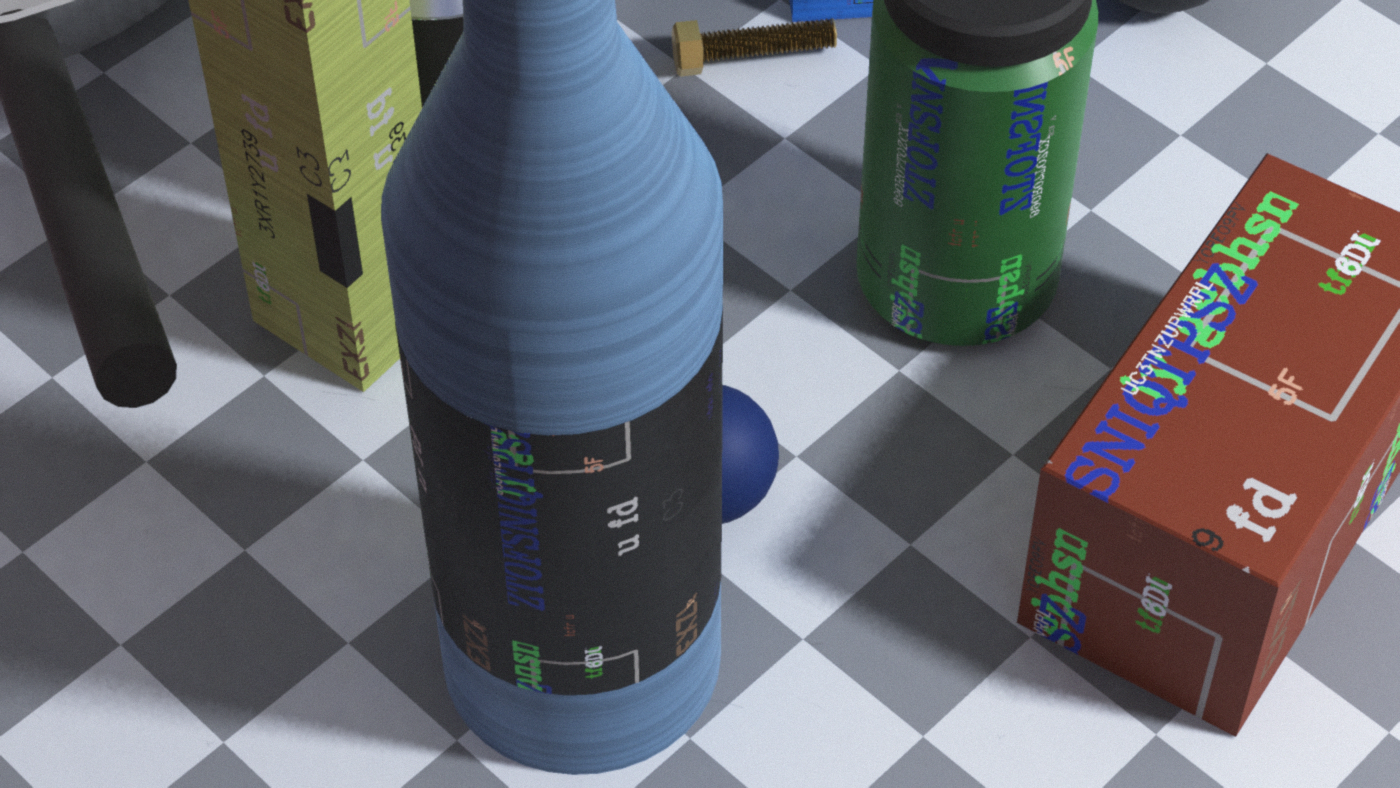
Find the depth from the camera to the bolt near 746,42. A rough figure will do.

around 90 centimeters

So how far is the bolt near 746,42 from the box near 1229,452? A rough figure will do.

around 25 centimeters

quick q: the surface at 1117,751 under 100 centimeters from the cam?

yes

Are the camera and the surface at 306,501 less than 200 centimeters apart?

yes

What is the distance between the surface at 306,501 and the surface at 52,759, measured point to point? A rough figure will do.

around 10 centimeters

